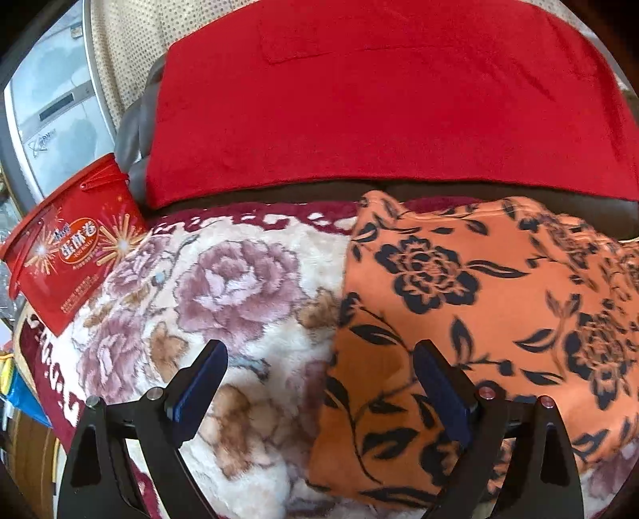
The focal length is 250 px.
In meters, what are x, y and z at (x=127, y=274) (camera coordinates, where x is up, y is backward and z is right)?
(0.000, -0.298, -0.299)

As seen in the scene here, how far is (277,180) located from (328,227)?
14.9cm

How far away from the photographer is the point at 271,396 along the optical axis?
0.17 meters

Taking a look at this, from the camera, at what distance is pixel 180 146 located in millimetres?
415

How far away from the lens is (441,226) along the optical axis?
0.20 meters

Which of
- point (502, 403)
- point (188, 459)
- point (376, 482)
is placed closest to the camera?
point (502, 403)

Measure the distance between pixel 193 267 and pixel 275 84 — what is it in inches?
13.71

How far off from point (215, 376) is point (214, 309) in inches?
5.34

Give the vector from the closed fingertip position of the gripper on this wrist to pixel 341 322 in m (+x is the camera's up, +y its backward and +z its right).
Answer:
(0.004, -0.026, 0.015)

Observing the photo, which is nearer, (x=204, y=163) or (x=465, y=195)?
(x=465, y=195)

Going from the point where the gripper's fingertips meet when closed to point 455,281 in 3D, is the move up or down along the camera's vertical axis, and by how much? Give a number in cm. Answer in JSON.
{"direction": "up", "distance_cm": 3.0}

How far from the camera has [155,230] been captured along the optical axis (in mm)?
392

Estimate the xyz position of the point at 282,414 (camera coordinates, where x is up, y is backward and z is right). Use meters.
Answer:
(-0.100, -0.155, -0.026)

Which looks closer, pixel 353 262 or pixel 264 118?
pixel 353 262

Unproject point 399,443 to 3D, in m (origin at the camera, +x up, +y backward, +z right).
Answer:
(-0.084, -0.096, 0.040)

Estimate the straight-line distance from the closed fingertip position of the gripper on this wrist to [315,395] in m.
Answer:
0.06

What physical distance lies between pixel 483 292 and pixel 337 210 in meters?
0.22

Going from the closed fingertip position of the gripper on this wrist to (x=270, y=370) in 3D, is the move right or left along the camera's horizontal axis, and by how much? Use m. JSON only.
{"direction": "left", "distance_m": 0.037}

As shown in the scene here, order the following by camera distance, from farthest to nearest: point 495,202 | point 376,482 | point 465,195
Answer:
point 465,195 > point 495,202 > point 376,482

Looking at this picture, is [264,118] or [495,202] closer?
[495,202]

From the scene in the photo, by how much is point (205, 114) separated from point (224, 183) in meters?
0.18

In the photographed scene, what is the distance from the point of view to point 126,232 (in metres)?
0.36

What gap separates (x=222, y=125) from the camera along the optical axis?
1.246 ft

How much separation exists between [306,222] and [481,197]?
25.2cm

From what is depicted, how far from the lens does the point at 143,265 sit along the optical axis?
304mm

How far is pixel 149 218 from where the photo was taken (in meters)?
0.47

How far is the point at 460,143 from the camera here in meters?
0.28
